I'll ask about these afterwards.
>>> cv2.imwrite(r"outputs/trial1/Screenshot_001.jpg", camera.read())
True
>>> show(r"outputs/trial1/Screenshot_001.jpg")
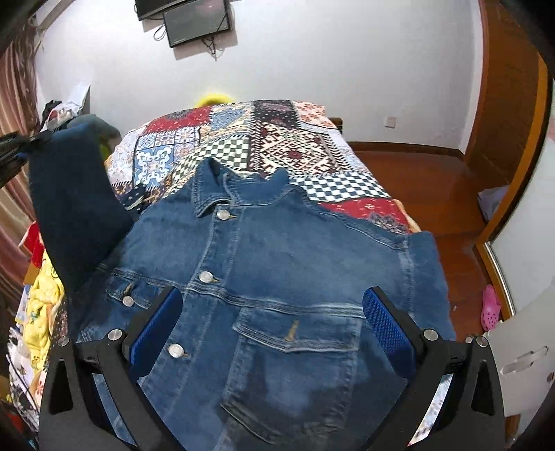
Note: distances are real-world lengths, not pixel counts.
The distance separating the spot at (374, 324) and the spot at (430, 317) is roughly 17 centimeters.
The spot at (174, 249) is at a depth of 29 centimeters.
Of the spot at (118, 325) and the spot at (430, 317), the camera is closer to the spot at (430, 317).
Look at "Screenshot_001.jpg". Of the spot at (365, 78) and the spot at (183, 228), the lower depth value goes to the spot at (183, 228).
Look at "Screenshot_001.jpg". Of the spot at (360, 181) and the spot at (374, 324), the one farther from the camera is the spot at (360, 181).
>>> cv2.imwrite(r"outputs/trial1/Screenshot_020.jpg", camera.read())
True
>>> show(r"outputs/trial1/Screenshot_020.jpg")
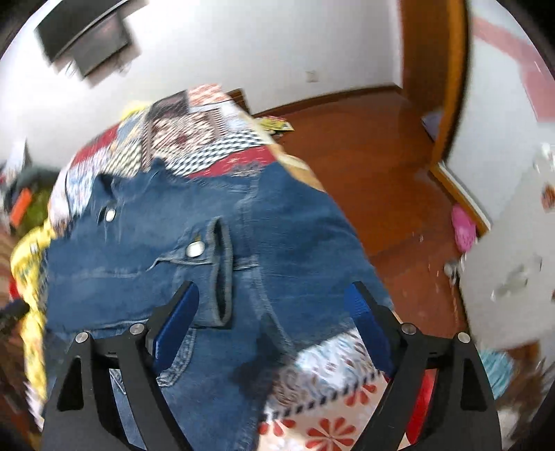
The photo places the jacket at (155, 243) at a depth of 27 centimeters.
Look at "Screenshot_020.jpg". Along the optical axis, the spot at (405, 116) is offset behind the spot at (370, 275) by 104 centimeters.
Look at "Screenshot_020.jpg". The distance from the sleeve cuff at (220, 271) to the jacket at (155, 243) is 13 centimeters.
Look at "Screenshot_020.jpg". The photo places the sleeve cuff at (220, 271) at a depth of 21 centimeters.
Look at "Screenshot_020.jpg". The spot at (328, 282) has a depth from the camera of 21 centimeters.
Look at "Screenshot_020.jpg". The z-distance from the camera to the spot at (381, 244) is 81 centimeters.
